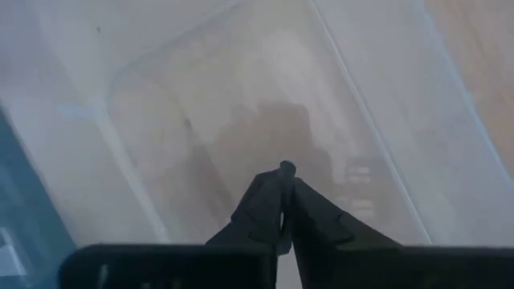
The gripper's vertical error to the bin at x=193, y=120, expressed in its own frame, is 2.2 cm up.
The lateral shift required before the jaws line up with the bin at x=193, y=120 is 4.2 cm to the left.
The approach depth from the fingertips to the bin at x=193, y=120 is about 2.7 cm.
